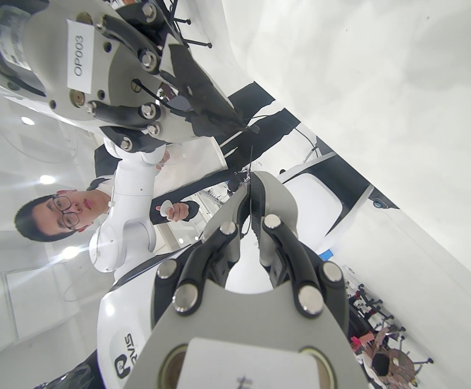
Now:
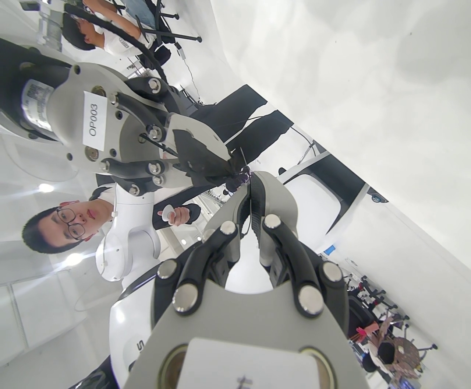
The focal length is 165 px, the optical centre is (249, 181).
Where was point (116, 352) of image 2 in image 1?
[102, 346]
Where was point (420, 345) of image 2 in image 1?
[415, 358]
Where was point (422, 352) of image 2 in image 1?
[418, 366]
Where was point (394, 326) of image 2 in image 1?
[390, 337]
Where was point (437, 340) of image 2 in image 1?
[433, 354]
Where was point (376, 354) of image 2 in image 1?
[371, 365]
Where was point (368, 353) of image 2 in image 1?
[362, 363]
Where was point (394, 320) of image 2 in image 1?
[389, 331]
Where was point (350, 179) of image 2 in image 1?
[352, 182]
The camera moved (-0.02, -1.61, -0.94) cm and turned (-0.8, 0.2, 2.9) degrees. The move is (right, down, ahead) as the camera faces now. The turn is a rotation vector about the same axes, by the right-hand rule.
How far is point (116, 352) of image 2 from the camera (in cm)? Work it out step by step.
Same point in image 1: (102, 346)
Lens distortion: small
With the camera's turn undone = (102, 346) rotated by (0.8, -0.2, -2.9) degrees = (111, 349)
Disparity in x = 111 - 116 = -5 px, too small to triangulate
Depth by eye ≈ 31.8 cm
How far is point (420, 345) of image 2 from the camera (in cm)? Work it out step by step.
Same point in image 1: (415, 358)
Lens distortion: small
With the camera's turn undone = (415, 358) rotated by (0.8, -0.2, -2.9) degrees = (420, 344)
Disparity in y = 344 - 345 = -1 px, too small to triangulate
Depth by eye ≈ 277.7 cm
